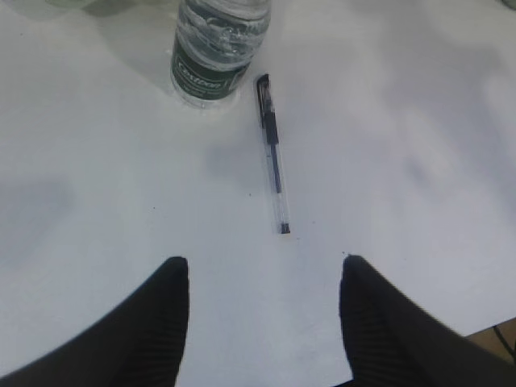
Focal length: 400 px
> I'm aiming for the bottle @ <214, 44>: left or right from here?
The bottle @ <214, 44>? left.
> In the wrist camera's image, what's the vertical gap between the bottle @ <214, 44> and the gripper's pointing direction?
That's 2.4in up, gripper frame.
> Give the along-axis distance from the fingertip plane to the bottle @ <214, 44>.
About 6.9in.
